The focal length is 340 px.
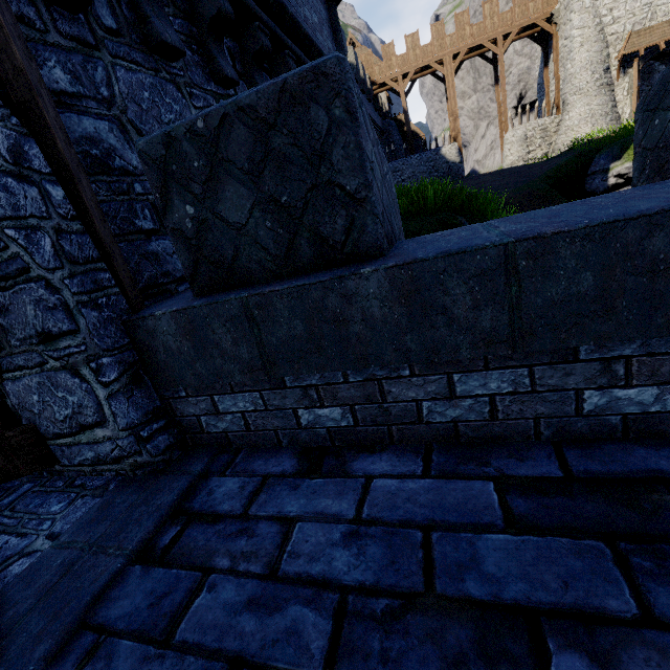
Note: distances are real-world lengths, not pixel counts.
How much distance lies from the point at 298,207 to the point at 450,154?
3371cm

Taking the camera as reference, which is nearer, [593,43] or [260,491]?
[260,491]

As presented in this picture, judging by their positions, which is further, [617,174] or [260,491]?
[617,174]

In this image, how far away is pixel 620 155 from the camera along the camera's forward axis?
15.0 metres

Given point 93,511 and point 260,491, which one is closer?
point 260,491

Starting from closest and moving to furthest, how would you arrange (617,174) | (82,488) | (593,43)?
(82,488)
(617,174)
(593,43)

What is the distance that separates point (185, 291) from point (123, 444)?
1.30 meters

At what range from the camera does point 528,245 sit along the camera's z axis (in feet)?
4.62

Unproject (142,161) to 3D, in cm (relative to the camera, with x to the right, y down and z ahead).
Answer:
(-116, -105, 202)

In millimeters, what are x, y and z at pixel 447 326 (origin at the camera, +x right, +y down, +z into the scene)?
(548, -43, 1630)

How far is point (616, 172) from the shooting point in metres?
15.0

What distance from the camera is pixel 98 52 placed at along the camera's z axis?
8.32 ft

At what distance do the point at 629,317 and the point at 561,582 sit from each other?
106 cm

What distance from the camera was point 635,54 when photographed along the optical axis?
902 inches

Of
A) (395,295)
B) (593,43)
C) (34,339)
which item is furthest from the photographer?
(593,43)

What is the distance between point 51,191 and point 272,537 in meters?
2.24

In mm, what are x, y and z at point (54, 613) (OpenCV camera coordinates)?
(-1216, 1212, 1455)

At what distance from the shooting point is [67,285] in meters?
1.91

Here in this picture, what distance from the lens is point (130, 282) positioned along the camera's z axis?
2.35 meters

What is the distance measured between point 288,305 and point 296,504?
1043 mm

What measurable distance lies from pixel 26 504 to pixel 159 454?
39.1 inches

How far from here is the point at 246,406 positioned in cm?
219

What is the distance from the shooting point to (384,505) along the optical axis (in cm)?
160
